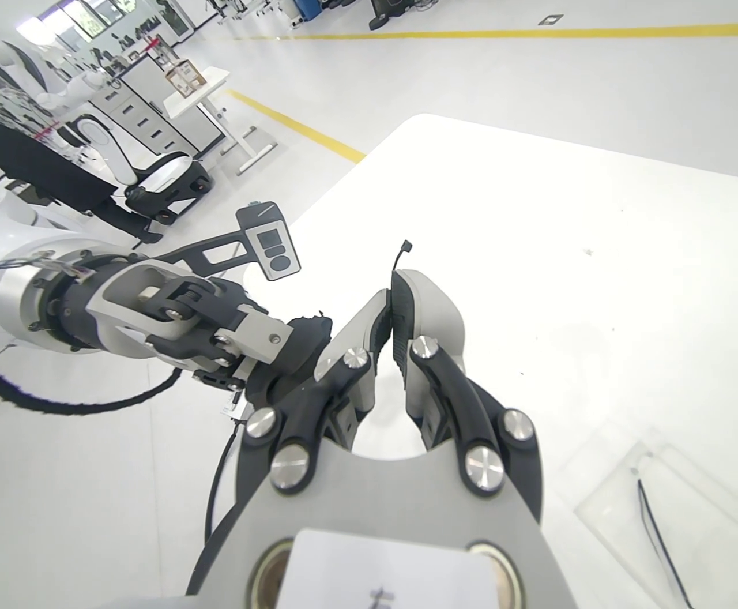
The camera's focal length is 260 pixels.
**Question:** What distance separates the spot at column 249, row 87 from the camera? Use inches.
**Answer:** 148.4 inches.

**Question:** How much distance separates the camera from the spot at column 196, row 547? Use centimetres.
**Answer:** 103.5 centimetres.

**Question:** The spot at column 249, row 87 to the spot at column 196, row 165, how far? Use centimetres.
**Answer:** 214.4 centimetres.

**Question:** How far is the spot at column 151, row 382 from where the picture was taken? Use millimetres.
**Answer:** 1578 millimetres.

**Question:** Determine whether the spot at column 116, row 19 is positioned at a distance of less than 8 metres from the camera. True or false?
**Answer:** True.

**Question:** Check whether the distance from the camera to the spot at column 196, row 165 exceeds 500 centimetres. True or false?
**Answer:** False.

